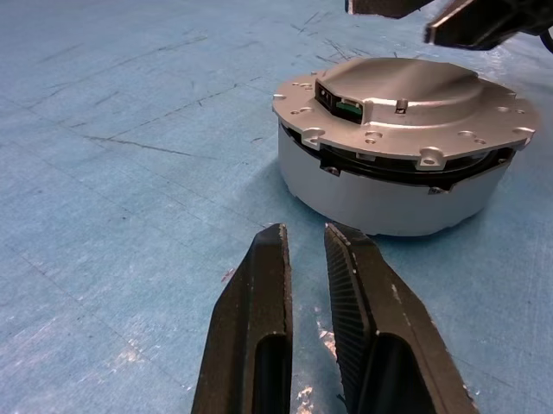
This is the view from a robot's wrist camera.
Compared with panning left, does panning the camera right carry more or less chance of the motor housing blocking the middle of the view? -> more
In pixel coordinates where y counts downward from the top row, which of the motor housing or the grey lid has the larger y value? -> the motor housing
